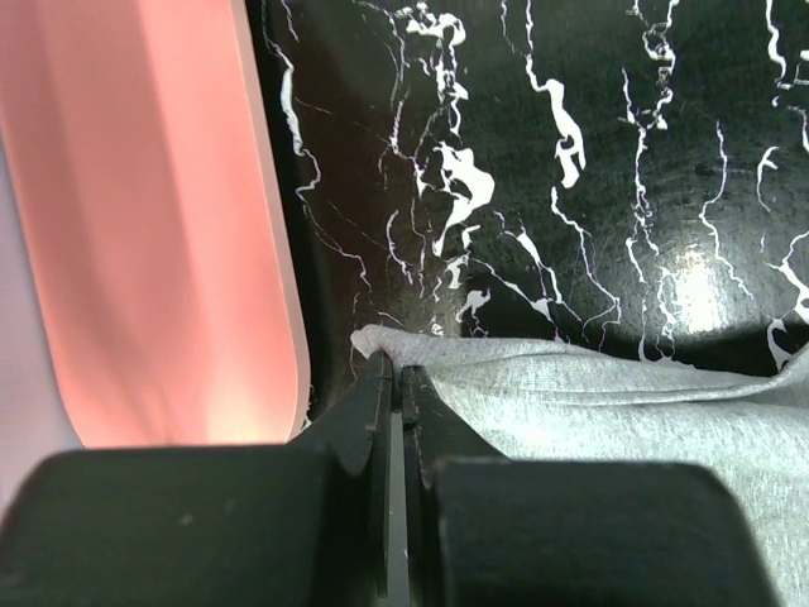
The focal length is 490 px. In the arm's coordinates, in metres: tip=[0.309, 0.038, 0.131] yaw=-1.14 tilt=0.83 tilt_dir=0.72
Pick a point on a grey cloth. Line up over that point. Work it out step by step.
Grey cloth: pixel (540, 398)
Going straight down, the gripper lands at: (468, 329)
Gap right in the picture ≈ 0.039 m
Gap up in the picture ≈ -0.025 m
Picture right, in the arm's axes = (cos(yaw), sin(yaw)) = (cos(-1.14), sin(-1.14)) = (0.418, -0.909)
Picture up, in the arm's axes = (-sin(yaw), cos(yaw)) = (0.909, 0.418)
Move = gap right × picture right + gap up × picture up = 0.039 × (0.418, -0.909) + (-0.025) × (0.909, 0.418) = (-0.006, -0.046) m
Goal = tip + move = (0.309, 0.038) + (-0.006, -0.046) = (0.303, -0.008) m
Length of the move = √((-0.006)² + (-0.046)²) = 0.046 m
Lined up already (within 0.02 m)? 0.046 ≥ 0.02, so no
